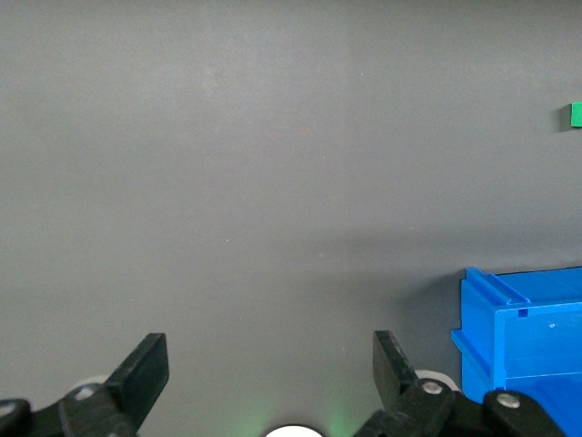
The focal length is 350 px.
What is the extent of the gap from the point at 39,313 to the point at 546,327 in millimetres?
904

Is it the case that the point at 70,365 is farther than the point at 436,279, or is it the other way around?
the point at 70,365

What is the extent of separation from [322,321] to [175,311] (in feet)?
0.863

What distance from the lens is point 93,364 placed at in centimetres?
65.7

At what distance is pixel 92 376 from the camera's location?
663mm

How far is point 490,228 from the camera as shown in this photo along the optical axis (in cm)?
57.7

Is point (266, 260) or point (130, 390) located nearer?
point (130, 390)

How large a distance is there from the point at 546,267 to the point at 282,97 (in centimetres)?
51.9

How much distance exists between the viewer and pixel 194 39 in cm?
52.5

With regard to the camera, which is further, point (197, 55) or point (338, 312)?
point (338, 312)

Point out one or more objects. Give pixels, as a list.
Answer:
- green cube (575, 115)

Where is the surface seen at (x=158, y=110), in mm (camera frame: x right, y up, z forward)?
(-212, 175, 550)

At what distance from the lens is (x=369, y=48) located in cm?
52.1

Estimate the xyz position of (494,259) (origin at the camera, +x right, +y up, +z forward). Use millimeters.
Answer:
(337, -61, 588)

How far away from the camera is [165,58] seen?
53.3cm

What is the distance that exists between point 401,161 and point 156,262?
1.452 ft

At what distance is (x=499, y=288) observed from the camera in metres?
0.515

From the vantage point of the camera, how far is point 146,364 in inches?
5.09
